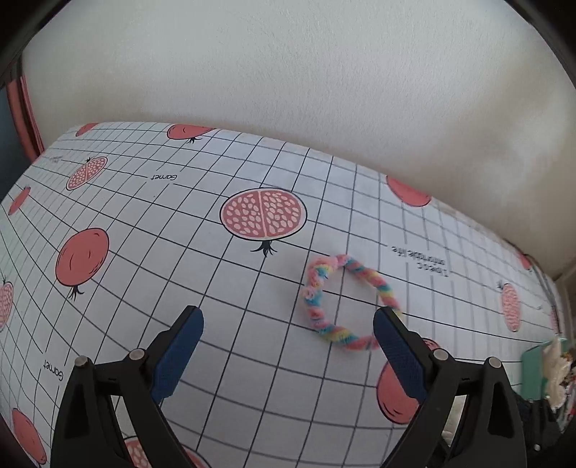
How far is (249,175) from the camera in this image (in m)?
0.200

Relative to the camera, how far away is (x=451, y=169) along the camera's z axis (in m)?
0.243

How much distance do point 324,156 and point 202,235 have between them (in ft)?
0.523

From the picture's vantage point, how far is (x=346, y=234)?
0.575ft

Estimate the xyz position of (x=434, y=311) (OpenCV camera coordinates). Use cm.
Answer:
(12.1, 5.2, 14.7)

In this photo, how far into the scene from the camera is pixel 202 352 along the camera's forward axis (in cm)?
11.4

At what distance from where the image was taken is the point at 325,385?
112 mm

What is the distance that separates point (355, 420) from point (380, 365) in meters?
0.040

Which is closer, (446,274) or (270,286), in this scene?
(270,286)

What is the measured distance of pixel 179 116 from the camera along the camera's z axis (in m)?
0.296

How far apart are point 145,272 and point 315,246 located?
0.128 meters

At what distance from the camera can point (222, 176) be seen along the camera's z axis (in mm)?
195

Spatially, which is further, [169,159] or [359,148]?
[359,148]

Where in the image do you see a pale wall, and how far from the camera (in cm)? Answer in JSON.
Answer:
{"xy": [288, 72], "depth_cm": 21.7}

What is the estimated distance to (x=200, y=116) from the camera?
0.955 ft

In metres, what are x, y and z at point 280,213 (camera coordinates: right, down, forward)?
(-0.005, -0.028, 0.178)

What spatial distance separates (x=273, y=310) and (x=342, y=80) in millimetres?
268

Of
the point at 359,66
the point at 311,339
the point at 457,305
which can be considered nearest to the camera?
the point at 311,339
